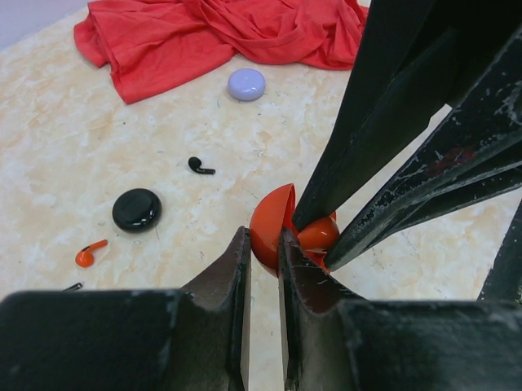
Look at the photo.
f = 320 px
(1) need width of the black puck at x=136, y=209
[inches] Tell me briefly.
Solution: About 2 inches across.
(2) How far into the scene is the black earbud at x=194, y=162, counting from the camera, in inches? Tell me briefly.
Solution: Roughly 14 inches from the viewpoint.
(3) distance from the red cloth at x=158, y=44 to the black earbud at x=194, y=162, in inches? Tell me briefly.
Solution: 8 inches or so.
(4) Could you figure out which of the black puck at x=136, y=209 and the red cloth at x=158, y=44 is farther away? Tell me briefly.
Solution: Looks like the red cloth.
